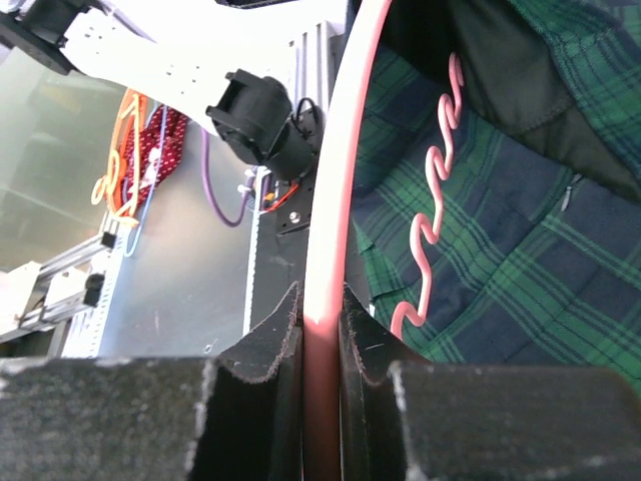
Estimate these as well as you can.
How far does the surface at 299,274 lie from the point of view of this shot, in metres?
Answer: roughly 0.467 metres
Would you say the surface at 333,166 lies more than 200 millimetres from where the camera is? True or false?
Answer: false
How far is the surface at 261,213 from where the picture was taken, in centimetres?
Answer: roughly 55.4 centimetres
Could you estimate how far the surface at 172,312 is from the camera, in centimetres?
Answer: roughly 57.9 centimetres
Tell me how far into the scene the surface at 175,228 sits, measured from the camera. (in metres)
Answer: roughly 0.671 metres
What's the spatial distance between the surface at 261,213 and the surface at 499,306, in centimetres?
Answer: roughly 35.3 centimetres
